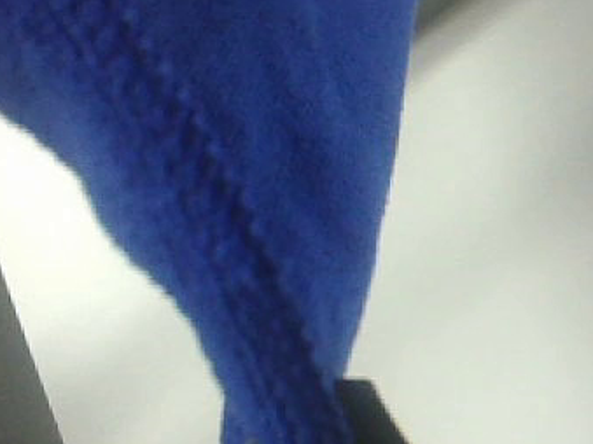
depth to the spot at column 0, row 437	44.7 in
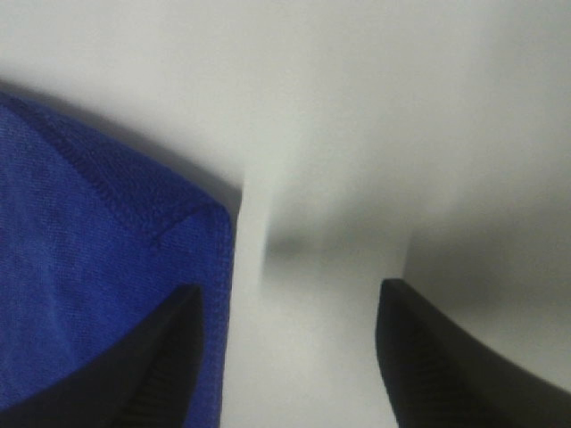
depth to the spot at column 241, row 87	5.8 in
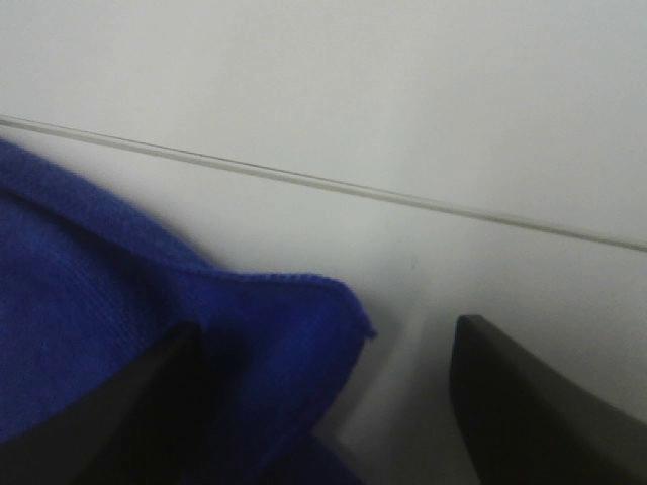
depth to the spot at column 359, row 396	5.2 in
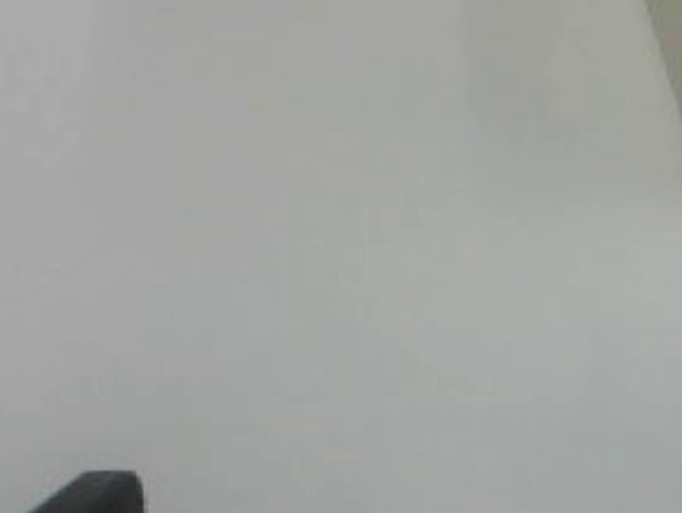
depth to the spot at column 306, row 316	16.5 in
